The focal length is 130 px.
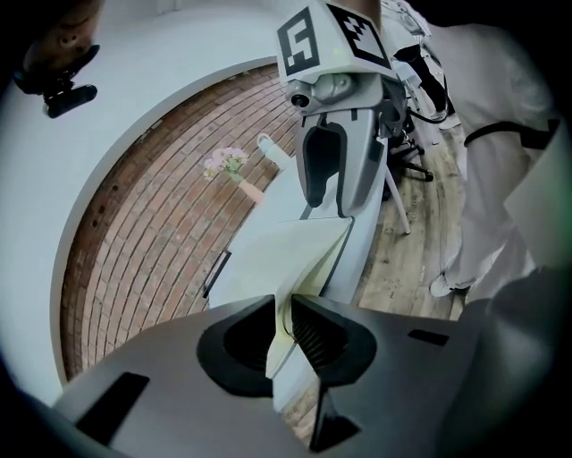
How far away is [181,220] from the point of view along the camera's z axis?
52.6 cm

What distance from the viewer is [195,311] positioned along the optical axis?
53.5 cm

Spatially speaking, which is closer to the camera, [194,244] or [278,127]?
[194,244]

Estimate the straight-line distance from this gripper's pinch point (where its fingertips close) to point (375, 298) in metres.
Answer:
0.822

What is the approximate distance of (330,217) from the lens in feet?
0.643

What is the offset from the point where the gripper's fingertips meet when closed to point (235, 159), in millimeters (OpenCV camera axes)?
(-198, -326, 367)

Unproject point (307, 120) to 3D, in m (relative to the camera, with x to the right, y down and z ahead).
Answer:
(0.027, -0.124, 0.128)

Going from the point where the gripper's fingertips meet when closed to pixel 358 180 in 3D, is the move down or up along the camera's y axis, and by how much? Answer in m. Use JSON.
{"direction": "up", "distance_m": 0.091}

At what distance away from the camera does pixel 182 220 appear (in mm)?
528

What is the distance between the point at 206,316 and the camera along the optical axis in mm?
64

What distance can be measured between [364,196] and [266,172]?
731 millimetres

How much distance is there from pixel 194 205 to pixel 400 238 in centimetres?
118.7

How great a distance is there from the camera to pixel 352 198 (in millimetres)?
101

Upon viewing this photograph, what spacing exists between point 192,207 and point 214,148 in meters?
0.329

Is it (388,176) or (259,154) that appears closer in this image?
(388,176)

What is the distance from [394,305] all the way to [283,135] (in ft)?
4.020

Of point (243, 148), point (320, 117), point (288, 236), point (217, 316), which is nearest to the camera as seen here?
point (217, 316)

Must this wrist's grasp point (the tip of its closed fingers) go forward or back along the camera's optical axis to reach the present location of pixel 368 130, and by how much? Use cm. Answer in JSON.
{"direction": "back", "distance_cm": 3.5}

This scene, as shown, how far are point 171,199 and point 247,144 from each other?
1.609 ft

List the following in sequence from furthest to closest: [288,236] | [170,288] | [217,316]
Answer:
[170,288], [288,236], [217,316]

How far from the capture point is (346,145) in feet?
0.309

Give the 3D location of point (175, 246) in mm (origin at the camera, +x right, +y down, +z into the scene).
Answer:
(-488, 78, 510)

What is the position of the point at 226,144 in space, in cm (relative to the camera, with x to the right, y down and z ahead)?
(-30.7, -45.3, 61.9)

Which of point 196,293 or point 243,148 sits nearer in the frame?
point 196,293

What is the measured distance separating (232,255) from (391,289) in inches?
33.20

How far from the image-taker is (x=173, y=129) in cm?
47.1

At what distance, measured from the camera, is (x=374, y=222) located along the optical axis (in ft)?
0.477
